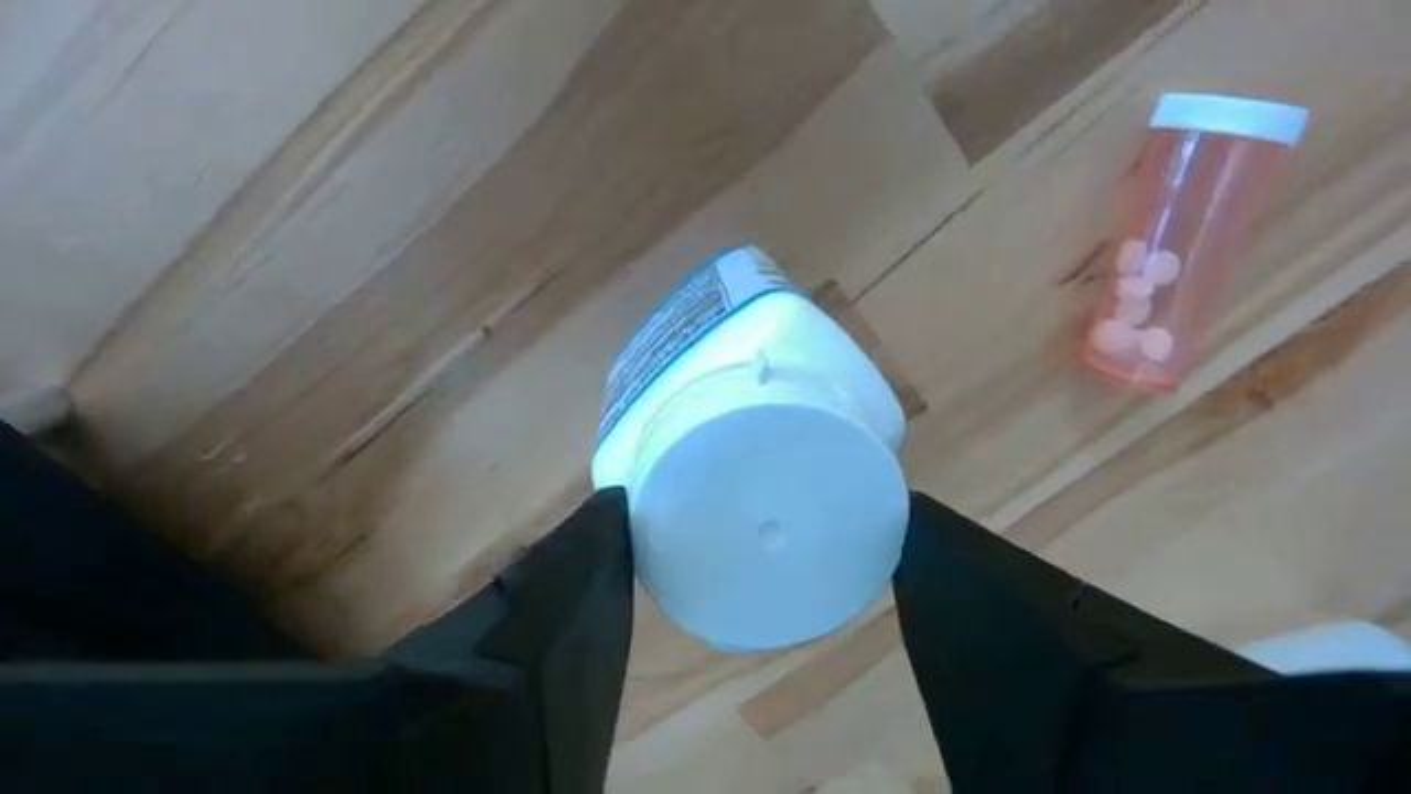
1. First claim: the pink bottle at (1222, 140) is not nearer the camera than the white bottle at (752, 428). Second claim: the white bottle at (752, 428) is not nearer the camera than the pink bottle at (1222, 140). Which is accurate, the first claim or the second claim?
The first claim
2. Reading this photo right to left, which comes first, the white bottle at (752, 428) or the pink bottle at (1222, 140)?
The pink bottle
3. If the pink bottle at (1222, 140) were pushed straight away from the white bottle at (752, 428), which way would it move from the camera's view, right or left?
Right
